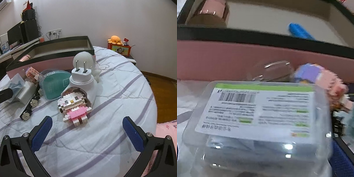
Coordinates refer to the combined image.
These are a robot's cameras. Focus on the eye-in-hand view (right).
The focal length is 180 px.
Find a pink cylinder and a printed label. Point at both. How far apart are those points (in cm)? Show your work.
Pink cylinder: at (211, 11), depth ≈ 18.5 cm
Printed label: at (261, 125), depth ≈ 10.2 cm
Gap in the image plane ≈ 11.7 cm
Depth gap = 18.5 - 10.2 = 8.3 cm
Distance = √(gap in the image plane² + depth gap²) = √(11.7² + 8.3²) = 14.3 cm
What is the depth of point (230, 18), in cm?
26.8
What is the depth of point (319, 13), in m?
0.364
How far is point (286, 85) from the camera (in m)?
0.123
